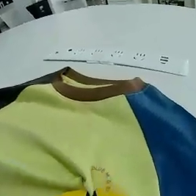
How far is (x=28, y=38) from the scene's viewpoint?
22.14 inches

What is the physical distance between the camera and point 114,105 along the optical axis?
167 millimetres

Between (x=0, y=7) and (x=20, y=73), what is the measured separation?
6132mm

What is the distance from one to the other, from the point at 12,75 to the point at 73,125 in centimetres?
25.4

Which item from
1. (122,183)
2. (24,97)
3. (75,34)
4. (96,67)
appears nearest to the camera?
(122,183)

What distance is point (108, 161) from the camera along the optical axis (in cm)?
13.1

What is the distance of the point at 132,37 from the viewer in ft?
1.053

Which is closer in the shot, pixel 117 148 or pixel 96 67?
pixel 117 148

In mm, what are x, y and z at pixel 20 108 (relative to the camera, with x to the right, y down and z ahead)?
(-116, 13, 212)

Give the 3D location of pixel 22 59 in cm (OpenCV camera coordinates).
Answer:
(-20.8, -11.5, 38.8)

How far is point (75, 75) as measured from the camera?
0.239 meters

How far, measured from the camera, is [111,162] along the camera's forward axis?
0.129 meters

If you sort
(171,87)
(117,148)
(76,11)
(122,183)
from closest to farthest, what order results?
(122,183)
(117,148)
(171,87)
(76,11)

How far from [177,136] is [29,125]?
17.1 cm

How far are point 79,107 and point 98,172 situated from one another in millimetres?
83

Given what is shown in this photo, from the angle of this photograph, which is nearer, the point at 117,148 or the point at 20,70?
the point at 117,148

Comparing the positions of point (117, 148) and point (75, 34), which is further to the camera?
point (75, 34)

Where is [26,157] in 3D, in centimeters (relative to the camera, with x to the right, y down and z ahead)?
(-7.5, 6.1, 14.1)

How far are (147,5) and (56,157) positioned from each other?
69.6cm

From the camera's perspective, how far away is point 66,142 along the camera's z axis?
5.96 inches

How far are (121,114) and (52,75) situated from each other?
153mm

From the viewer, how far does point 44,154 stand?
13.7cm

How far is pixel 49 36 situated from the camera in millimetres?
477
